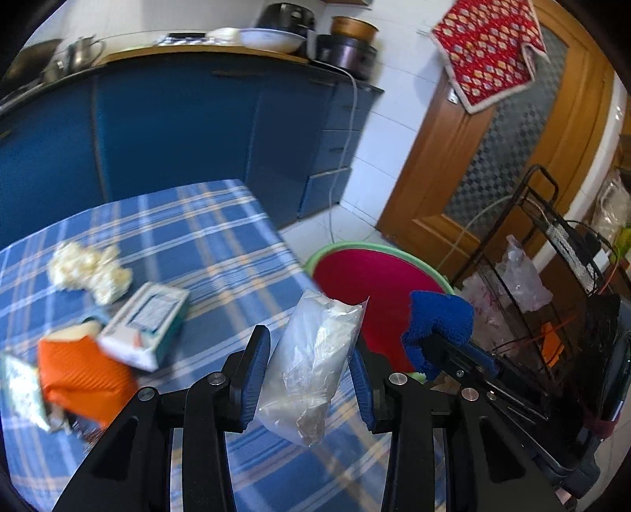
Give the range difference of the wooden door at (492, 166) relative to the blue plaid table at (221, 252). (Unit: metres) Leave out the unit.
0.554

Which of the point at (377, 135) and the tissue box at (145, 327) is at the greater distance from the camera?
point at (377, 135)

How far away from the viewer does the point at (202, 285) sit, in metres? Leave out the unit.
0.238

Length of the straight line joining the blue plaid table at (221, 252) and the wooden door at (492, 166), in metres? Leave out the unit.
1.206

Tell me if the point at (302, 417) is beyond 0.05 meters from the camera. True or false?
True.

How far from the camera would you say the point at (224, 70) is, in metres? Leave out the unit.
0.437

What is the depth value of the point at (352, 110), in metres? Leave out the unit.
0.975

Estimate depth: the point at (116, 187). (Unit: metres) Leave out the unit.
0.423

